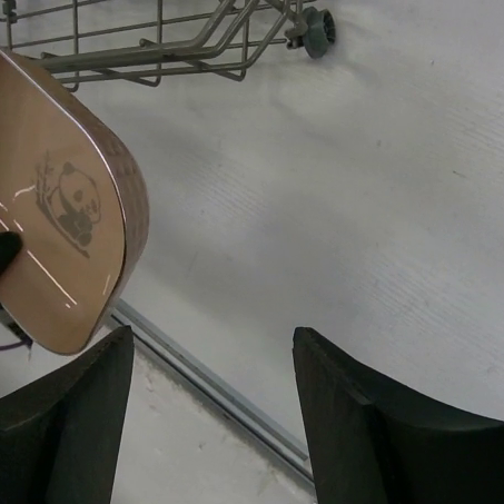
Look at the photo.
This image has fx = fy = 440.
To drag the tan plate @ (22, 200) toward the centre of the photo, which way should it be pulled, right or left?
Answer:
right
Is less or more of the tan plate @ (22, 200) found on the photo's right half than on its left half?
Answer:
less
